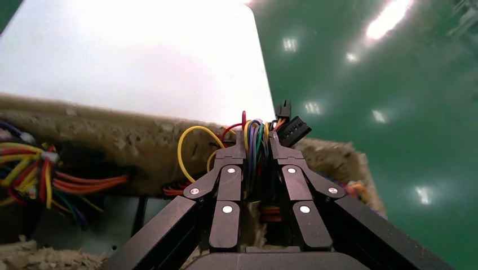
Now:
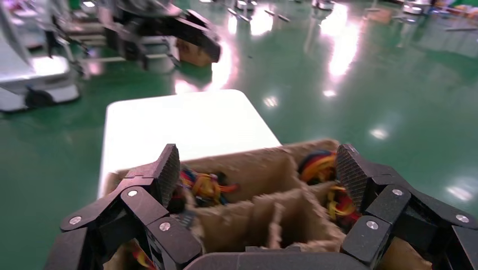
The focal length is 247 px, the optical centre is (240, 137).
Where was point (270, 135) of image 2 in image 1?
[263, 86]
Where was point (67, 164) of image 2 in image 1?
hidden
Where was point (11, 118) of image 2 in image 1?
out of view
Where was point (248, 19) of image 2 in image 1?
out of view
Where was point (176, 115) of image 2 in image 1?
[145, 13]
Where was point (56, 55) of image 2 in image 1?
out of view
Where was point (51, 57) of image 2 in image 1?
out of view
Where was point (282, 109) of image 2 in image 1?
[296, 57]
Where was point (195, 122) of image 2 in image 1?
[168, 33]
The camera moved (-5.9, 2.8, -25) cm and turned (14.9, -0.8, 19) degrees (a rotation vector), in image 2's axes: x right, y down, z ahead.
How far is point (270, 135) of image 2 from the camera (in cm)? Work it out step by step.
Match in image 1: (263, 86)
Lens distortion: small
Corrected for the turn = (263, 86) rotated by (-14.9, 0.8, -19) degrees = (259, 145)
Parallax in x = 259 - 270 = -11 px
Pixels from centre = 259 - 240 = 19 px
Depth = (focal length * move right - pixels from centre * move ahead) / parallax = (247 * (-5.9) - 19 * (-25)) / (-11) = (-1457.3 - (-475)) / (-11) = -982.3 / (-11) = 89.3 cm
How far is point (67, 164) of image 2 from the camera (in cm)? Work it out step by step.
Match in image 1: hidden, so can't triangulate
Depth ~ 160.5 cm
